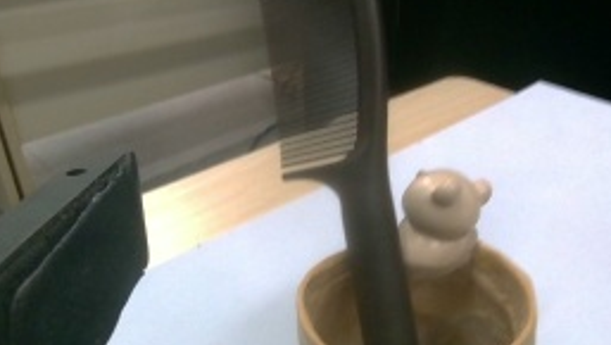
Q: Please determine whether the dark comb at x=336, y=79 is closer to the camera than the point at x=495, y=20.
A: Yes
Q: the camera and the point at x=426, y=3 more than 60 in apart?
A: No
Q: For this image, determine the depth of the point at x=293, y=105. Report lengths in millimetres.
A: 185 mm
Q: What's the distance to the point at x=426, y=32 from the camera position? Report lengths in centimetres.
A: 117.8 cm
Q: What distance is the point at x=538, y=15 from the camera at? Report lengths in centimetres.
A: 89.1 cm
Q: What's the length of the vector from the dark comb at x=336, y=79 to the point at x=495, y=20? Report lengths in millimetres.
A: 935 mm
